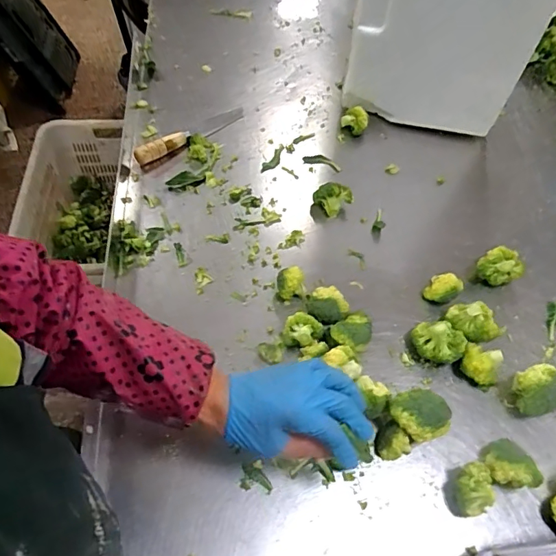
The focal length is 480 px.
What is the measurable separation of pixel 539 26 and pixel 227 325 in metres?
0.585

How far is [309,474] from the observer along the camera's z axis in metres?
0.513

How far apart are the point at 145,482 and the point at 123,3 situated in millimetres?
1420

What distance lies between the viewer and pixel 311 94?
84.7 cm

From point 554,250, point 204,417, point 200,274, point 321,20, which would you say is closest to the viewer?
point 204,417

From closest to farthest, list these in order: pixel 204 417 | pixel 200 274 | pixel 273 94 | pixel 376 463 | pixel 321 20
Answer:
pixel 204 417, pixel 376 463, pixel 200 274, pixel 273 94, pixel 321 20

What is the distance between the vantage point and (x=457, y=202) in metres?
0.752

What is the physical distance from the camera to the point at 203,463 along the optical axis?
0.516m

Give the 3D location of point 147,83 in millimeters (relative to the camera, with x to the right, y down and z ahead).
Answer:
(-225, -337, 828)

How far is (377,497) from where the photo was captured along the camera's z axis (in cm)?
51.1

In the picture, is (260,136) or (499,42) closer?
(499,42)

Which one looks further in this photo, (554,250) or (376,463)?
(554,250)

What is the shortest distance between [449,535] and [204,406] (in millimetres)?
299

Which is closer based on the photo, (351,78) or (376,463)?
(376,463)

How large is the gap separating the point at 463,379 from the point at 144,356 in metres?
0.395

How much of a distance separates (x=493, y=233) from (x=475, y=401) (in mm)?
276

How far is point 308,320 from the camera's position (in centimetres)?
58.0

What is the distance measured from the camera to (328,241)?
2.258ft

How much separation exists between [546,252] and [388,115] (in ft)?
1.089

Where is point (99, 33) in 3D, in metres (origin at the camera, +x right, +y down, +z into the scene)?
(-0.713, -0.973, 1.906)

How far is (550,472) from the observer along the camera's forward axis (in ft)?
1.778

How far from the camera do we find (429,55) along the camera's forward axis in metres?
0.678

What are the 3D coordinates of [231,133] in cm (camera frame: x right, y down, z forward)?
(-7.5, -23.5, 77.7)
